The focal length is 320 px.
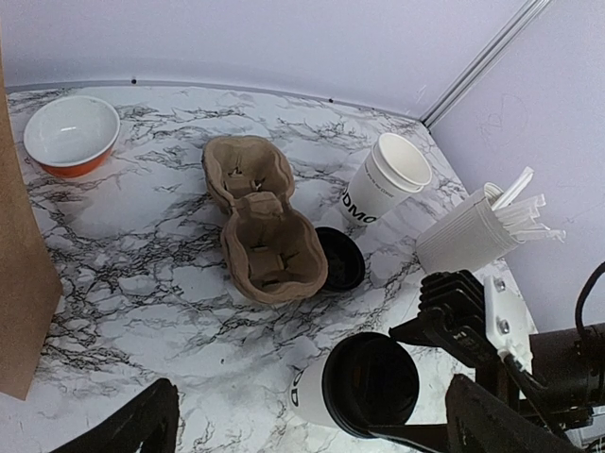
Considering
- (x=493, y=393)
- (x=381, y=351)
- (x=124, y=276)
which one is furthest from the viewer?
(x=124, y=276)

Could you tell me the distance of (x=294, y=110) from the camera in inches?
22.02

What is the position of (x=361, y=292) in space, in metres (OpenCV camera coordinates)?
(0.071, 0.078, 0.413)

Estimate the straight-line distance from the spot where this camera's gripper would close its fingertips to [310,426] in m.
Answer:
0.248

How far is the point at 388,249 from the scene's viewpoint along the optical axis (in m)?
0.478

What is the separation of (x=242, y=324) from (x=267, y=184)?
0.566ft

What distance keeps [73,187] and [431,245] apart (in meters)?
0.507

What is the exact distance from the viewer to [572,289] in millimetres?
550

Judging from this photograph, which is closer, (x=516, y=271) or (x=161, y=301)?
(x=161, y=301)

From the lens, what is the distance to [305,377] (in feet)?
0.866

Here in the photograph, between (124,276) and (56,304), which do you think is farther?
(124,276)

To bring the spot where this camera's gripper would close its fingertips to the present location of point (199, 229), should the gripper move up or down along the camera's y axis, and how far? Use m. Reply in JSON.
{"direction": "up", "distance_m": 0.057}

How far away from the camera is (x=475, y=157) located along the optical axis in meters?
0.752

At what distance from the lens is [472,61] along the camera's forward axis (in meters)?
0.681

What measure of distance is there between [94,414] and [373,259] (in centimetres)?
39.7

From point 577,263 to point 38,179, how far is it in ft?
3.182

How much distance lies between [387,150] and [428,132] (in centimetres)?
56.3

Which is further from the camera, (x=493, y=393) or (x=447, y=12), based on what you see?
(x=447, y=12)

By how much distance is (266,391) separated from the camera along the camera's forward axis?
29.4cm

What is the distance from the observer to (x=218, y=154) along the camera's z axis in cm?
37.2

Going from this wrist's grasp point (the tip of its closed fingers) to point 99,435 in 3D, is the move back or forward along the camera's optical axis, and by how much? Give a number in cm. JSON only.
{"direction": "back", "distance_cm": 3.7}

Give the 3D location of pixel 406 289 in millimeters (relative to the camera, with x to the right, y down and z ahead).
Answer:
(146, 83, 452)

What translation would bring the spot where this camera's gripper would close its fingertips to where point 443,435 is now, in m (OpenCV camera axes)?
(0.077, 0.064, 0.055)

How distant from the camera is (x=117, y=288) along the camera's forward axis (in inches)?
10.97

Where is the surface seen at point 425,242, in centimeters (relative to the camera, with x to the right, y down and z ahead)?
(19.0, 1.5, 49.3)

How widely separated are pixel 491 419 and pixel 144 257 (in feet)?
1.083

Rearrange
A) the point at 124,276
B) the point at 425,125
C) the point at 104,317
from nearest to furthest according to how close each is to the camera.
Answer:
the point at 104,317 < the point at 124,276 < the point at 425,125
